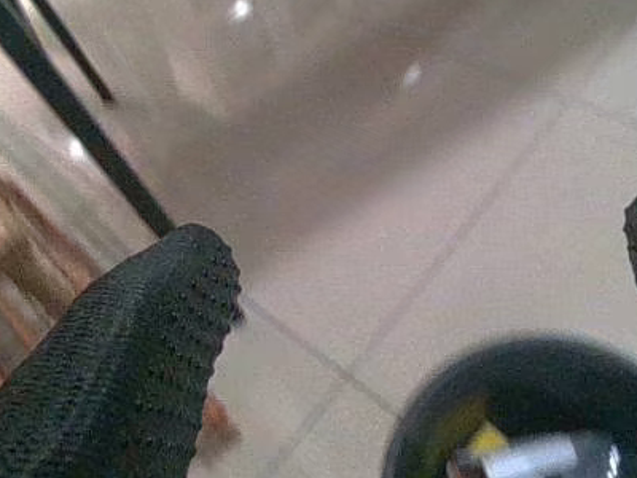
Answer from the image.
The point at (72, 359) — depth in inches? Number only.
2.7
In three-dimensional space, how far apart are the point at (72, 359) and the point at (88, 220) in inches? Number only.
41.7
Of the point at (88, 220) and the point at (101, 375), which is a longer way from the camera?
point at (88, 220)
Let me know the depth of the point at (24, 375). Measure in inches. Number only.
2.8
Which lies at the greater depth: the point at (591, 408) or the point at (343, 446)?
point at (343, 446)
